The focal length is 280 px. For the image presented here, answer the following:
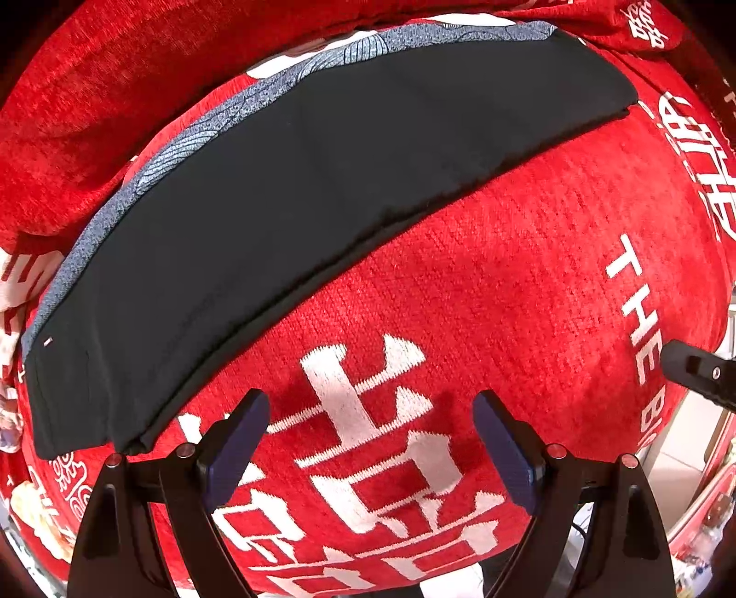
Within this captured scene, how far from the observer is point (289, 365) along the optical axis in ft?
0.490

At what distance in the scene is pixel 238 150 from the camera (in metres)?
0.149

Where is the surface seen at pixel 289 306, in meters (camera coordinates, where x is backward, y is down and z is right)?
(-0.147, -0.003, -0.043)

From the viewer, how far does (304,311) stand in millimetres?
150

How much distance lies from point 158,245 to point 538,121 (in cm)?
28.1

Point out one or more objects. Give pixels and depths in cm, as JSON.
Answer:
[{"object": "red blanket", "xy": [506, 285], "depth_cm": 14.1}, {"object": "blue-grey patterned strip", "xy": [193, 143], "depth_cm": 15.0}, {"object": "pants", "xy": [294, 221], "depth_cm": 14.5}]

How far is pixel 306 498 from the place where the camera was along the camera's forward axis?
145mm

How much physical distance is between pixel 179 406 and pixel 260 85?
0.770 feet

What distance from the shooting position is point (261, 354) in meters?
0.151

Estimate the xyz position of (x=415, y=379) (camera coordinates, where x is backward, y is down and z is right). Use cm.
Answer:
(-14.3, 3.5, 2.4)

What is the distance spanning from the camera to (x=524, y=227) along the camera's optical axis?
0.464 ft

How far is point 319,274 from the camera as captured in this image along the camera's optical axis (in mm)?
146

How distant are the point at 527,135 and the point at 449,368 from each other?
16.2 centimetres

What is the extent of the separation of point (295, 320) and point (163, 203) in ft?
0.442

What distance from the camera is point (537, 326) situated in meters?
0.138
